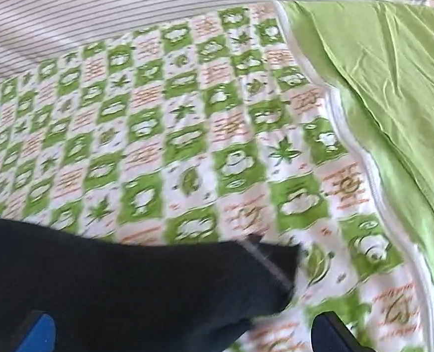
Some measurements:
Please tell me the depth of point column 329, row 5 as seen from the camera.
40.9 centimeters

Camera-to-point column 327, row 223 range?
20.4 centimeters

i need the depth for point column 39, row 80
42.6 centimeters

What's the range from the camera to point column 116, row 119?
34.5 centimeters

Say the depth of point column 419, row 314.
14.5 centimeters

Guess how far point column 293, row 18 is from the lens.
39.1 centimeters

